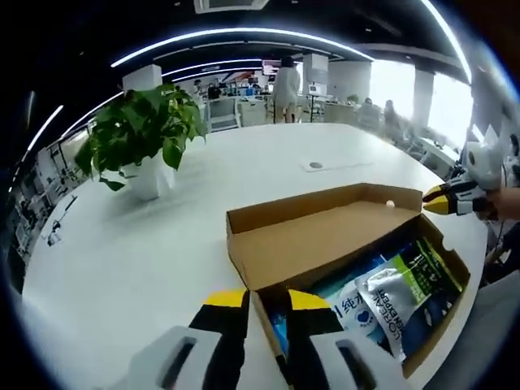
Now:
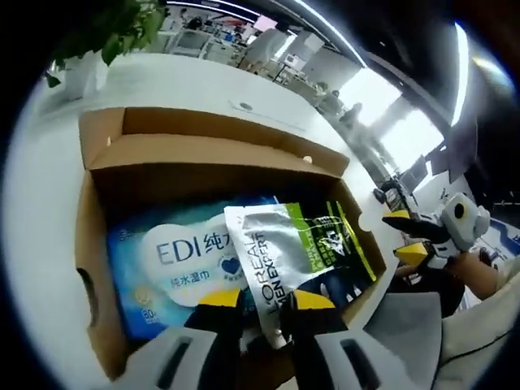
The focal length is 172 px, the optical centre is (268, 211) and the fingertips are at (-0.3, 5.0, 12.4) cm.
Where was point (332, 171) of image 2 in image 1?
[413, 209]
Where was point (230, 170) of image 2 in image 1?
[347, 256]
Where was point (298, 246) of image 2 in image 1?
[406, 288]
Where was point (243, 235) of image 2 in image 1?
[370, 294]
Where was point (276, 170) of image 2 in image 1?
[378, 239]
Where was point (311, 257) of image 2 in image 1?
[415, 292]
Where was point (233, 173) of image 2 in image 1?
[349, 256]
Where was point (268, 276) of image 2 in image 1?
[391, 316]
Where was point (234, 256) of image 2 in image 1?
[365, 309]
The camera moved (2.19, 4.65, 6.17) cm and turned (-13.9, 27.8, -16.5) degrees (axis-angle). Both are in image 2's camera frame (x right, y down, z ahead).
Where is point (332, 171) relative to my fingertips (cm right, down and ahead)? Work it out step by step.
In image 1: (413, 209)
Lens distortion: too large to triangulate
Depth ~ 25.1 cm
Right of the camera ~ 10.1 cm
Down from the camera ~ -6.3 cm
Offset = (right, down, depth) - fingertips = (10.1, -6.3, 25.1) - (-0.3, 5.0, 12.4) = (10.4, -11.3, 12.7) cm
Between the fingers? no
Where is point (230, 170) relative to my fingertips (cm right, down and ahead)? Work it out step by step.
In image 1: (347, 256)
Lens distortion: too large to triangulate
Depth ~ 13.2 cm
Right of the camera ~ -3.0 cm
Down from the camera ~ -3.3 cm
Offset = (right, down, depth) - fingertips = (-3.0, -3.3, 13.2) - (-0.3, 5.0, 12.4) = (-2.7, -8.3, 0.8) cm
Between the fingers? no
